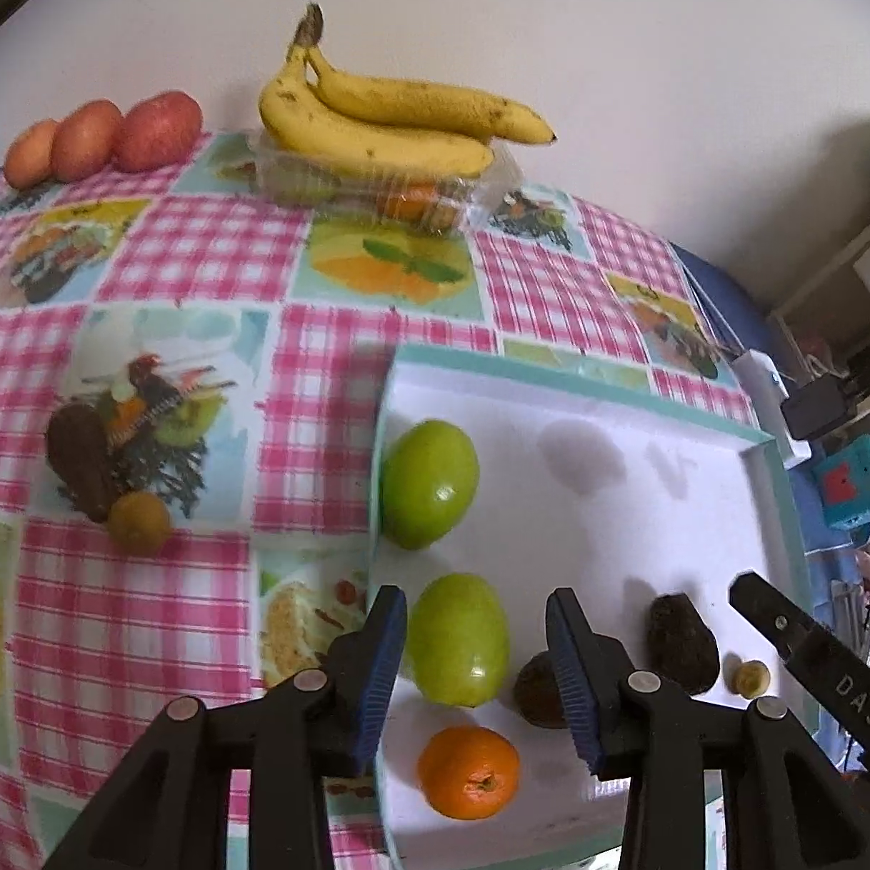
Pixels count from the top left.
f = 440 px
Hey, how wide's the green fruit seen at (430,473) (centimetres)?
It's about 3.7 centimetres across.
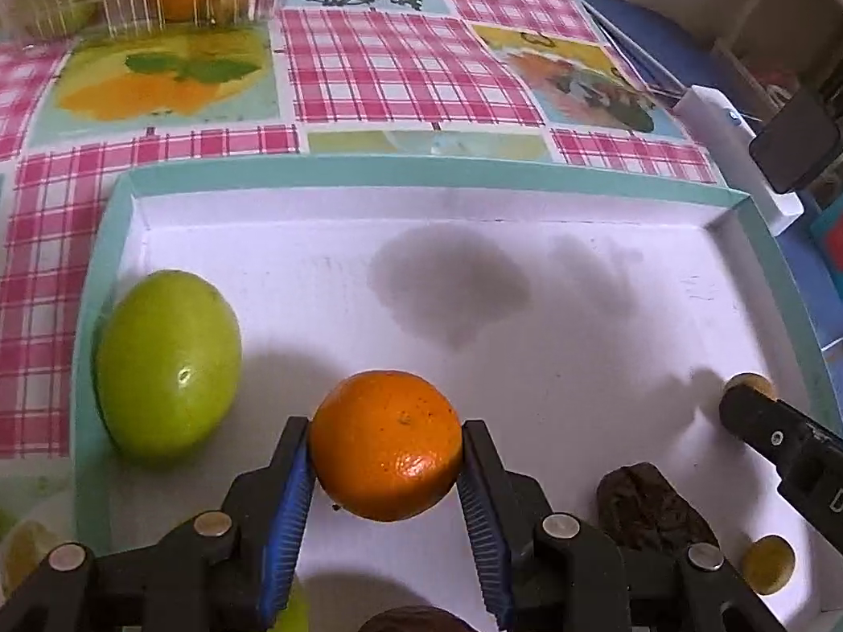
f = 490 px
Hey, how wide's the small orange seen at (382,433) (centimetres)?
It's about 3.3 centimetres across.
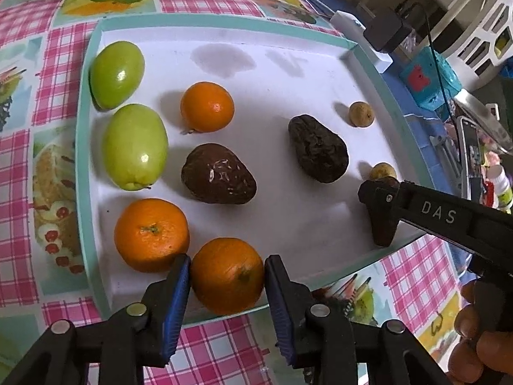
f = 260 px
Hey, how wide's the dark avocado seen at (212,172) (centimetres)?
It's about 4.1 centimetres across.
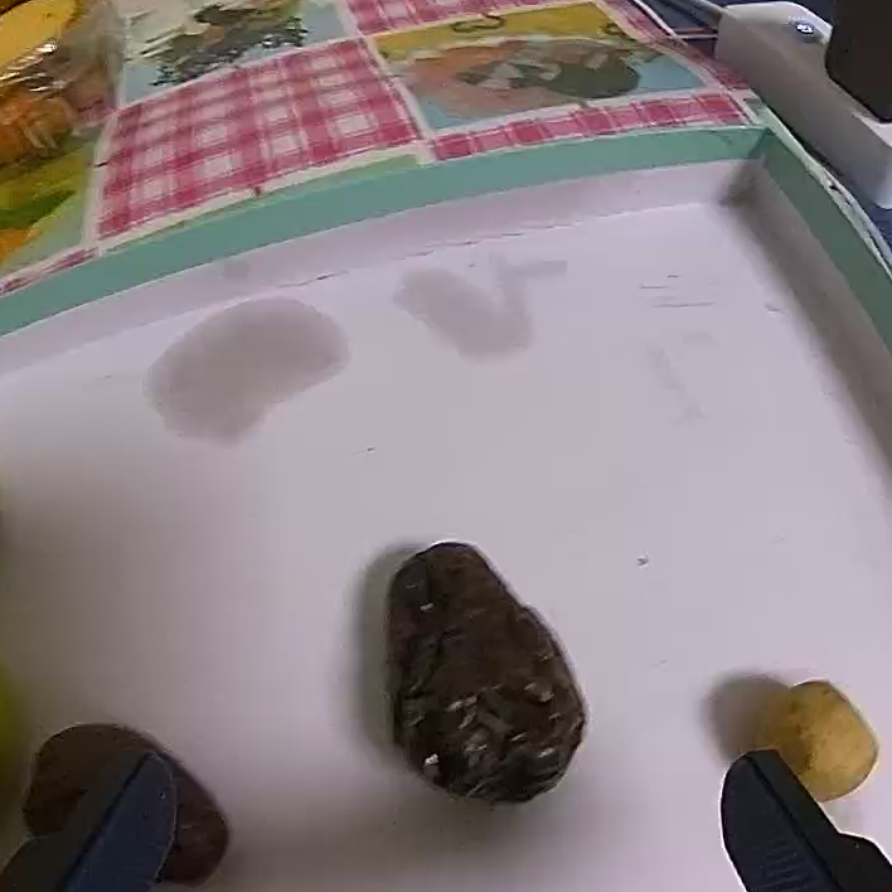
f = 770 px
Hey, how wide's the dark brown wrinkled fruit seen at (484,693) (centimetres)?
It's about 3.6 centimetres across.
